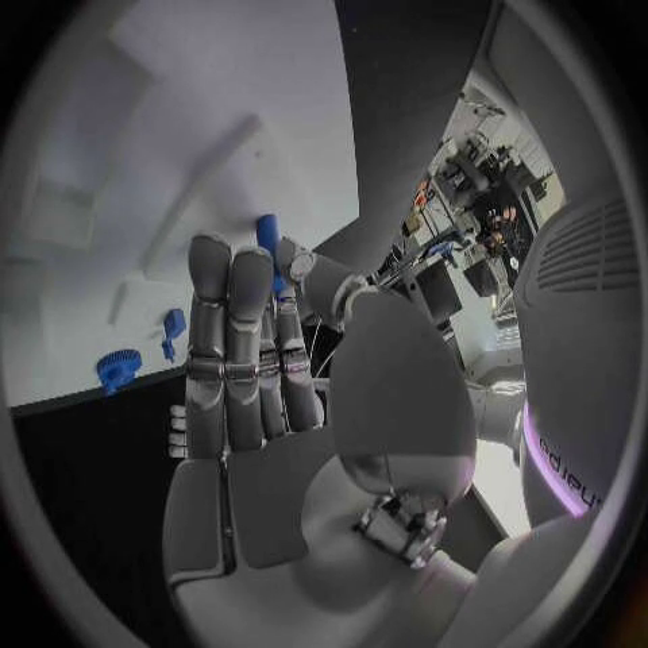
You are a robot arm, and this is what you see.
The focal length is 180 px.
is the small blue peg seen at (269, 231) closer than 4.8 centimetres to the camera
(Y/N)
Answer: N
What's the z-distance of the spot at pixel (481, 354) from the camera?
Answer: Close to 244.1 centimetres.
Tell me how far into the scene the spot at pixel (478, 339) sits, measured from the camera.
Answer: The camera is 243.6 centimetres from the spot at pixel (478, 339).
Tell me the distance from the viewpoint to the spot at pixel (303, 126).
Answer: It's 7.8 centimetres away.
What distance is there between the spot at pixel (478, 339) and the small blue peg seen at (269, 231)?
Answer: approx 364.9 centimetres
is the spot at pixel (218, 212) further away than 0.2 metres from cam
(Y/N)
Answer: N
